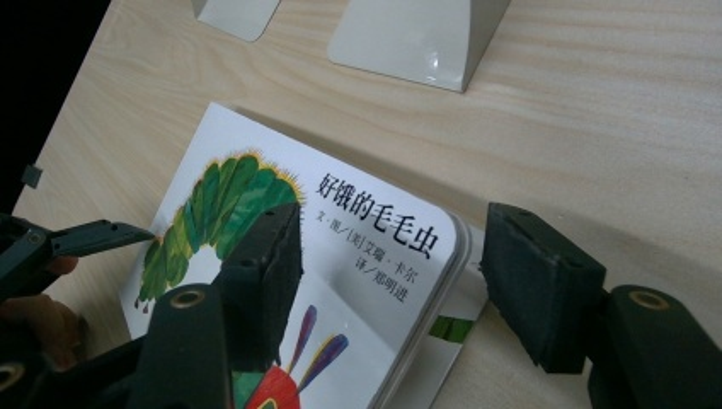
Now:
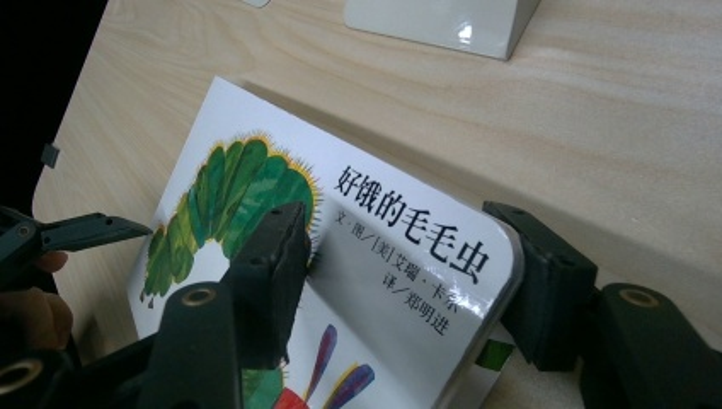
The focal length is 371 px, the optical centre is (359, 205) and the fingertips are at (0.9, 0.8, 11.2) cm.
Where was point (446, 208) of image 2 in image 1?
[406, 202]
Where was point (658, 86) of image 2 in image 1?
[573, 114]
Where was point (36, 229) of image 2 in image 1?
[46, 236]
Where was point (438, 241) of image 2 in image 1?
[399, 228]
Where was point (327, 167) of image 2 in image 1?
[310, 176]
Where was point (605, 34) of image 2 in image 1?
[535, 75]
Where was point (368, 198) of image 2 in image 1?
[344, 199]
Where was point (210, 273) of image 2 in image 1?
[203, 275]
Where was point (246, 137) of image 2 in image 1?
[238, 154]
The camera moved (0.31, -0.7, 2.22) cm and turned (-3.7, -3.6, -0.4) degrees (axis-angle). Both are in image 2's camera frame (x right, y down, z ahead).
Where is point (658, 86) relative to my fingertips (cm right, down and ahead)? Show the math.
Match in image 1: (573, 114)
Lens distortion: small
With the camera's turn undone = (573, 114) rotated by (3.7, 3.6, 0.4) degrees = (610, 86)
Parallax in x = 610 − 658 = -48 px
Pixels from centre = 610 − 359 = 251 px
Depth = (focal length × move right − pixels from centre × move ahead) ÷ parallax = (371 × 0.31 − 251 × 2.22) ÷ (-48) = (115.01 − 557.22) ÷ (-48) = -442.21 ÷ (-48) = 9.2 cm
Right of the camera = (x − centre x) × depth ÷ focal length = (658 − 359) × 9.2 ÷ 371 = 7.4 cm
Down from the camera = (y − centre y) × depth ÷ focal length = (86 − 205) × 9.2 ÷ 371 = -3.0 cm
Offset = (right, down, depth) − fingertips = (7.4, -3.0, 9.2) − (0.9, 0.8, 11.2) = (6.5, -3.8, -2.0) cm
Between the fingers? no
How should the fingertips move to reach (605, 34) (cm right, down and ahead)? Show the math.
Match in image 1: (535, 75)
Lens distortion: small
With the camera's turn undone = (535, 75) rotated by (3.7, 3.6, 0.4) degrees = (571, 44)
Parallax in x = 571 − 605 = -34 px
Pixels from centre = 571 − 359 = 212 px
Depth = (focal length × move right − pixels from centre × move ahead) ÷ parallax = (371 × 0.31 − 212 × 2.22) ÷ (-34) = (115.01 − 470.64) ÷ (-34) = -355.63 ÷ (-34) = 10.5 cm
Right of the camera ≈ 7.1 cm
Down from the camera ≈ -4.9 cm
Offset = (right, down, depth) − fingertips = (7.1, -4.9, 10.5) − (0.9, 0.8, 11.2) = (6.2, -5.7, -0.7) cm
Between the fingers? no
